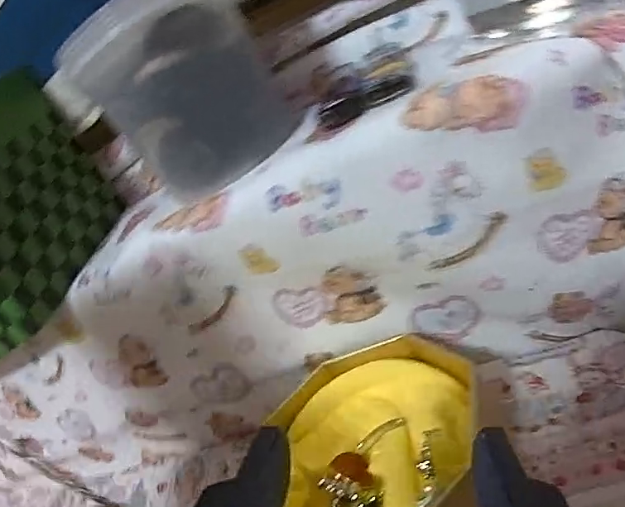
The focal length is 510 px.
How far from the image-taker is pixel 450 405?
0.199 metres

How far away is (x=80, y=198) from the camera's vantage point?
0.308 meters

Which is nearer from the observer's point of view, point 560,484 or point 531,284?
point 560,484

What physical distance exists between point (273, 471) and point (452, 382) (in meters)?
0.131

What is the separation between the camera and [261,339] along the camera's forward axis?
26.1 cm

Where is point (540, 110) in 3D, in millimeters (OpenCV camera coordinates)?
(85, -57, 175)

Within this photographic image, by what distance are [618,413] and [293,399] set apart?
0.160m

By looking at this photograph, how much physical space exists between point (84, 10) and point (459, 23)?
0.225 metres

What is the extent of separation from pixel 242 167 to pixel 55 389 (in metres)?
0.203

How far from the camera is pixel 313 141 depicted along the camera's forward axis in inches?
8.56

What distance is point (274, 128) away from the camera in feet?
0.786

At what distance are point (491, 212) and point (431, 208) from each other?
25mm

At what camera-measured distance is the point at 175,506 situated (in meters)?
0.288

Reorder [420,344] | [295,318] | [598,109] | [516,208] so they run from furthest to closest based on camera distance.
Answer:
[295,318], [420,344], [516,208], [598,109]

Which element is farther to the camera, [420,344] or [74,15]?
[74,15]

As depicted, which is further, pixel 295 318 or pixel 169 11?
pixel 295 318

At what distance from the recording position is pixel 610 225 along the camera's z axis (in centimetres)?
20.0

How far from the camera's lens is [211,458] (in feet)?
0.998

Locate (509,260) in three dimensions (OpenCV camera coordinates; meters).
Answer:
(0.085, 0.002, 0.209)

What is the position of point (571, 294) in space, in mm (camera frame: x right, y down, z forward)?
(121, 18, 215)

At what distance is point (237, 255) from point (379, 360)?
0.285 feet

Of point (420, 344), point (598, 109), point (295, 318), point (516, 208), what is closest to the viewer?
point (598, 109)

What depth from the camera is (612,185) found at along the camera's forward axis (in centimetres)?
19.1
